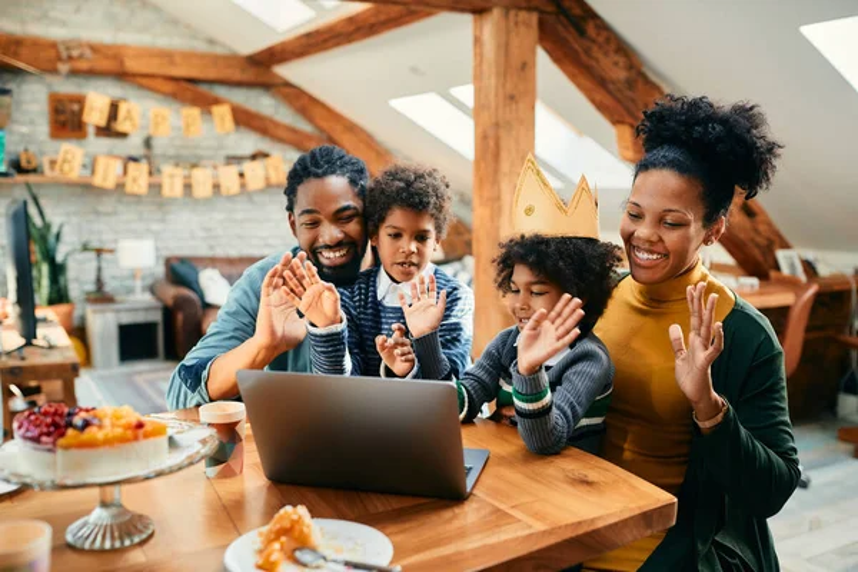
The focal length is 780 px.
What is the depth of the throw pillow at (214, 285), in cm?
585.9
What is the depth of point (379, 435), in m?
1.17
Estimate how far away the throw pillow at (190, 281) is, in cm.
589.8
